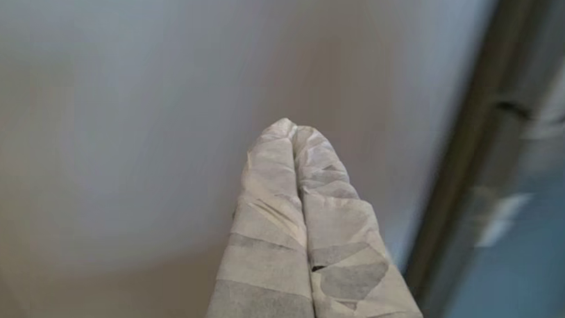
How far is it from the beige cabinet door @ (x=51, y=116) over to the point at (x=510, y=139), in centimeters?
That's roughly 47.1 centimeters.

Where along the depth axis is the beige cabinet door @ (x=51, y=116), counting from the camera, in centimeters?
Roughly 29.5 centimeters.

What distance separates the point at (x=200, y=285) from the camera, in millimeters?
Around 505 millimeters.

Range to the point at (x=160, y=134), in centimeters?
Estimated at 35.1 centimeters.

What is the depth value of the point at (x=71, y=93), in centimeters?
Maybe 29.3 centimeters.

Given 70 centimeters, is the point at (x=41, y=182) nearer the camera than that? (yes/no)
Yes.

